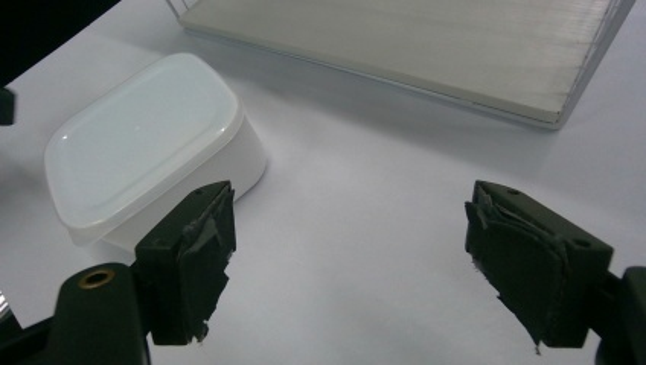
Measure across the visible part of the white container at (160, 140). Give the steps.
True size ≈ 12.3 cm
Opposite edges: (53, 201), (241, 107)
Size in pixels = √((241 - 53)² + (201 - 107)²) = 210 px
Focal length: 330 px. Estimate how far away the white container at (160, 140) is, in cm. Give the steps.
Depth = focal length · true size / size in pixels = 330 · 12.3 / 210 = 19.3 cm
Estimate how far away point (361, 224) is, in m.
0.211
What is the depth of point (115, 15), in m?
0.452
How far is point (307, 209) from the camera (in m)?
0.226
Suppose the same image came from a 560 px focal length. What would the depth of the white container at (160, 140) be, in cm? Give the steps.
Depth = focal length · true size / size in pixels = 560 · 12.3 / 210 = 32.8 cm
